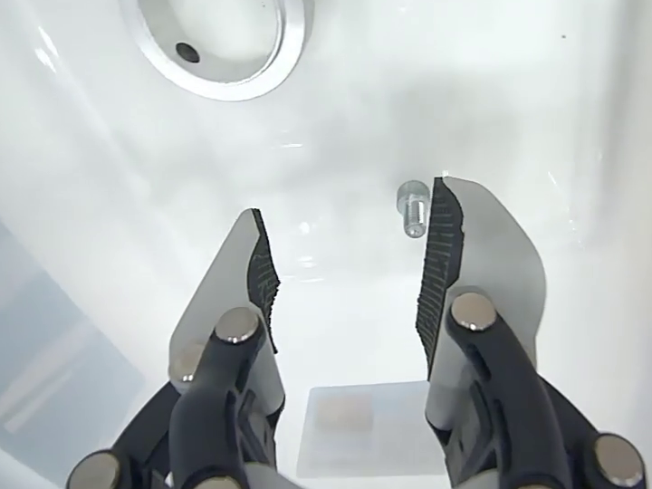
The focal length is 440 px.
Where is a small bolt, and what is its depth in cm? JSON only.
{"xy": [413, 206], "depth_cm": 15.7}
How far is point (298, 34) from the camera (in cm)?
12.2
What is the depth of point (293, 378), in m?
0.249
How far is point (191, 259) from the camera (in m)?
0.191
